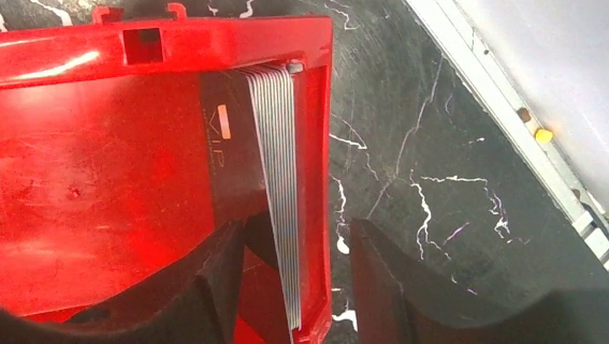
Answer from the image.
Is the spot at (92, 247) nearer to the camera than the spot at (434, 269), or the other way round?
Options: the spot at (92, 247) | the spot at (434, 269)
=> the spot at (92, 247)
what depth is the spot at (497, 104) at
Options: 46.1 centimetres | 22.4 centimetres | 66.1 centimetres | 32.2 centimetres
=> 22.4 centimetres
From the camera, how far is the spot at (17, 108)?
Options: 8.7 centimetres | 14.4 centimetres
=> 14.4 centimetres
